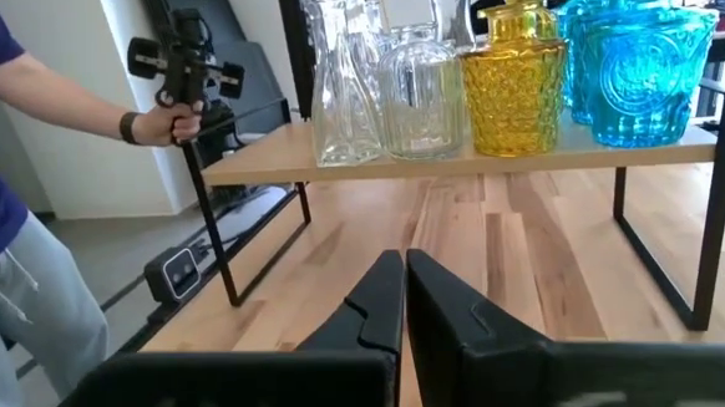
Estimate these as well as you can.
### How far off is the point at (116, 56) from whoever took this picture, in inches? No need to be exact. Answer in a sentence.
The z-distance from the camera to the point at (116, 56) is 105 in.

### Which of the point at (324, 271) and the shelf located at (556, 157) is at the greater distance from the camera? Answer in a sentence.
Between the point at (324, 271) and the shelf located at (556, 157), the greater distance from the camera belongs to the point at (324, 271).

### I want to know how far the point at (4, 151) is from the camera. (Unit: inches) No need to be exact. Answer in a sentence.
The camera sees the point at (4, 151) at a depth of 129 in.

